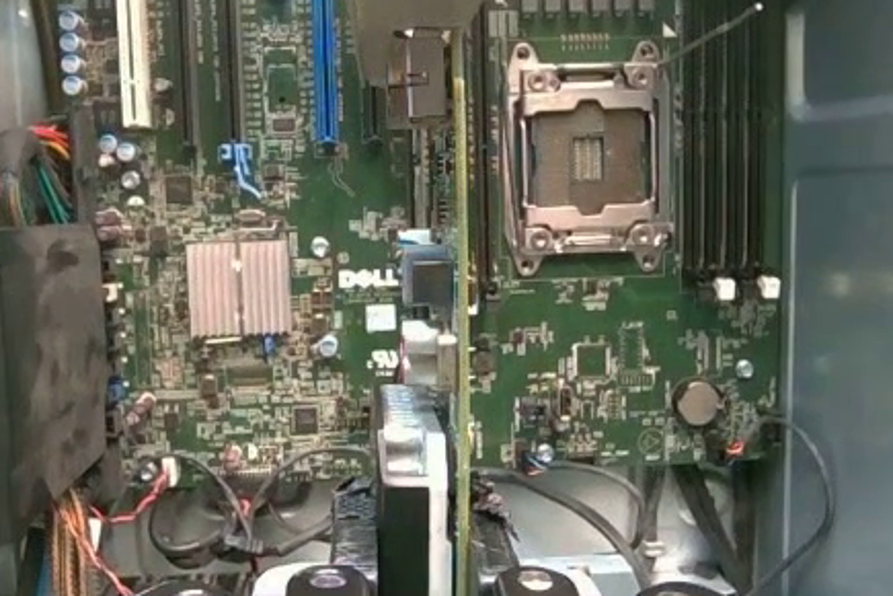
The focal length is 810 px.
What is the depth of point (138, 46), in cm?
34.2
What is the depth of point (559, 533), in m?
0.39
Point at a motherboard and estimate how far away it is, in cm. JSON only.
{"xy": [278, 204], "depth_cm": 36.0}
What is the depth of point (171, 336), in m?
0.36
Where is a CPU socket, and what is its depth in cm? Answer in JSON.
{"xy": [588, 126], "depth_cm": 36.0}
